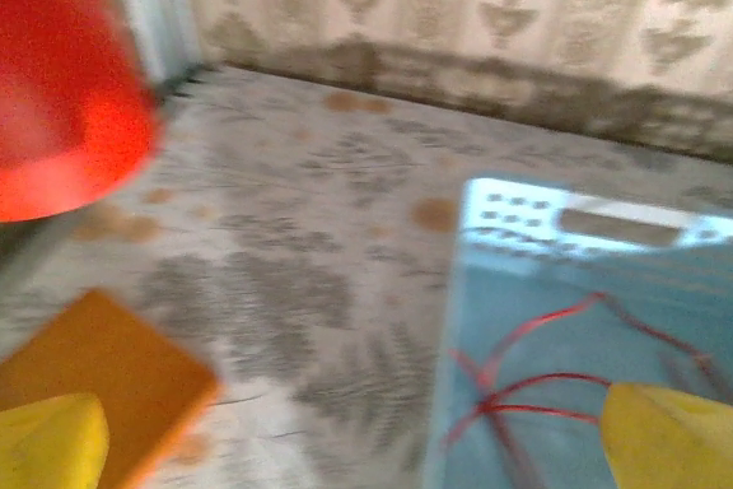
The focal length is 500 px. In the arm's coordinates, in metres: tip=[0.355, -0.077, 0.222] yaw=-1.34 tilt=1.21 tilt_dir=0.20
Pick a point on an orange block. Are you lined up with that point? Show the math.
Orange block: at (111, 372)
Going straight down, the gripper lands: below the image
Offset right in the image ≈ -0.132 m
Offset up in the image ≈ 0.104 m
Image right, in the arm's axes = (cos(yaw), sin(yaw)) = (cos(-1.34), sin(-1.34)) = (0.229, -0.973)
Image up, in the arm's axes = (-sin(yaw), cos(yaw)) = (0.973, 0.229)
Move = offset right * image right + offset up * image up = -0.132 * (0.229, -0.973) + 0.104 * (0.973, 0.229) = (0.071, 0.152) m
Goal = tip + move = (0.355, -0.077) + (0.071, 0.152) = (0.426, 0.075) m
Distance to move = sqrt(0.071^2 + 0.152^2) = 0.168 m
Lined up (within 0.02 m)? 0.168 >= 0.02, so no
